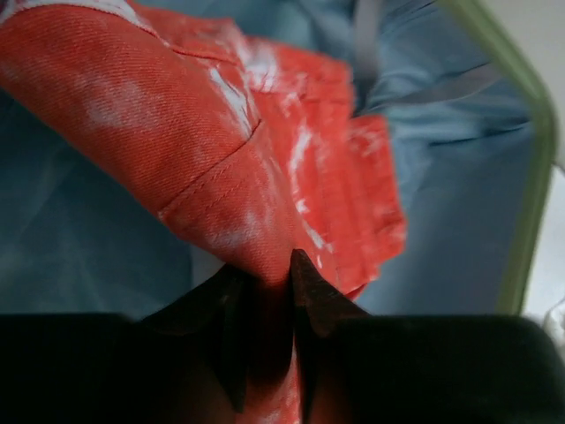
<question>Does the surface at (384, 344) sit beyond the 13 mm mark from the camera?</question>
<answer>Yep</answer>
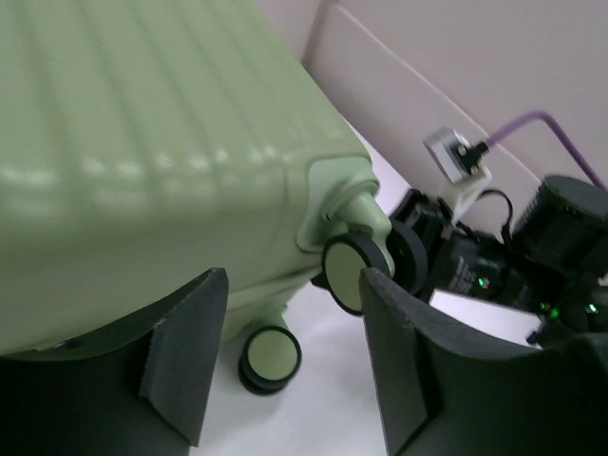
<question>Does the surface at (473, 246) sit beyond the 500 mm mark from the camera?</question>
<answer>Nope</answer>
